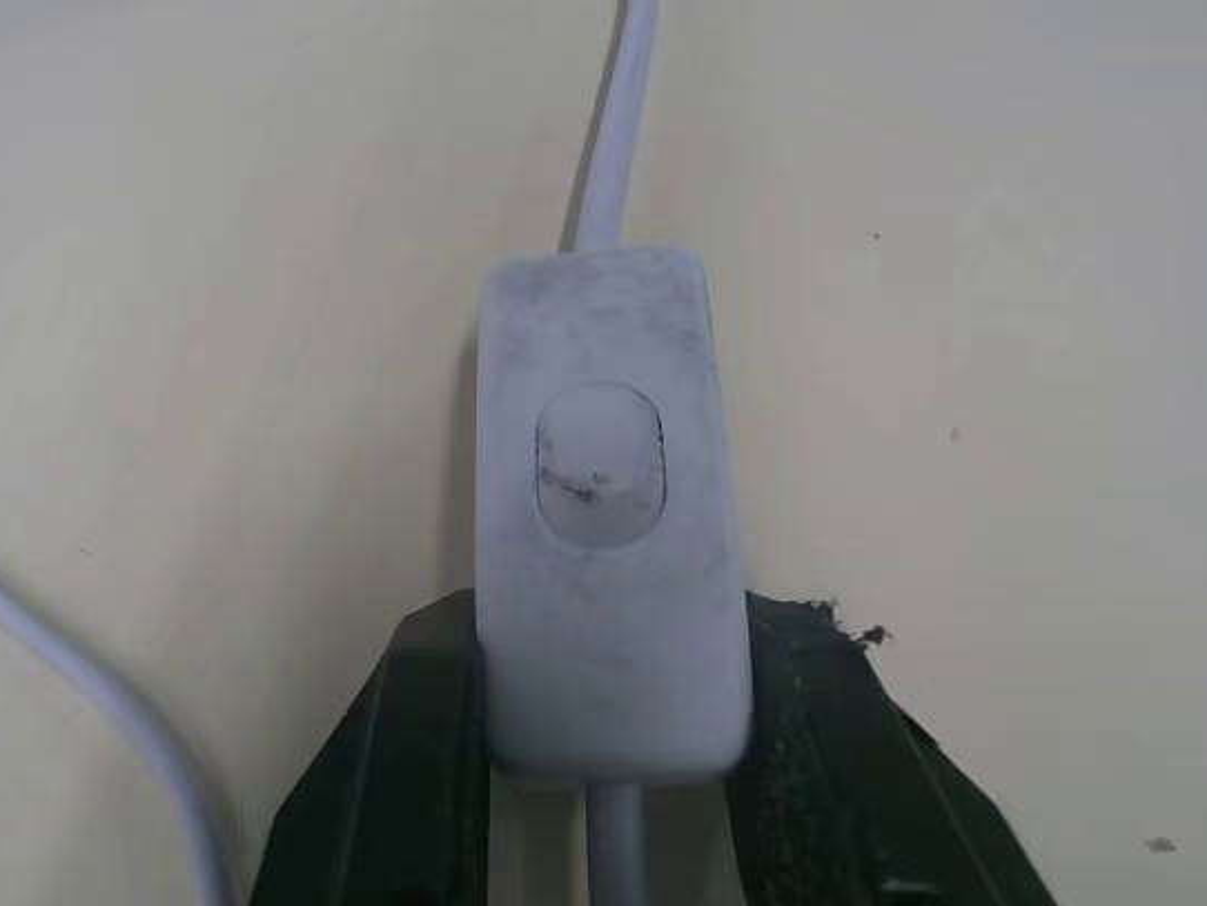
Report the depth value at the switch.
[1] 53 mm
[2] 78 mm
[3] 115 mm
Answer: 2
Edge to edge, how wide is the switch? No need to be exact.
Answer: 12 mm.
